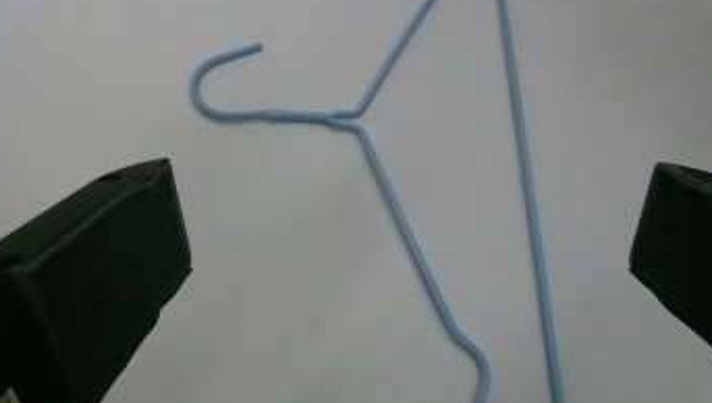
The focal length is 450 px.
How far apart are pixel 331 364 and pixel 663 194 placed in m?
0.17

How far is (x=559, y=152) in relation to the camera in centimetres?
27.3

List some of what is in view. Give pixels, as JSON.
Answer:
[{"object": "hanger", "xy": [401, 227]}]

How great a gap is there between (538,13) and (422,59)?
0.11 meters

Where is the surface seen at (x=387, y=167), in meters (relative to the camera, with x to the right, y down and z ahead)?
(0.018, -0.019, 0.260)

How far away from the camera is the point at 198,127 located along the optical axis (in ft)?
0.86

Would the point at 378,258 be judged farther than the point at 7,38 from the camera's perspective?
No

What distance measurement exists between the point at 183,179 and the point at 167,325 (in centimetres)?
7.7

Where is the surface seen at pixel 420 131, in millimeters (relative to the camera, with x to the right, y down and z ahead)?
(39, -42, 273)

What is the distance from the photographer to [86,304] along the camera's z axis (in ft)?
0.21

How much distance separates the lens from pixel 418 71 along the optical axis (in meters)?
0.29

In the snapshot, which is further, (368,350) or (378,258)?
(378,258)

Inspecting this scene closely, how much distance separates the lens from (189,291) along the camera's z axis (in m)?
0.22

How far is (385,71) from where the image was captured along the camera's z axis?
29.2cm

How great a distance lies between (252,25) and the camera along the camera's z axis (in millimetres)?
303

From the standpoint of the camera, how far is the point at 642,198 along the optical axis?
0.26 metres

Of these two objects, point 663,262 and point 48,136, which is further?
point 48,136

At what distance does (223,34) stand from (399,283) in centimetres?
19.6
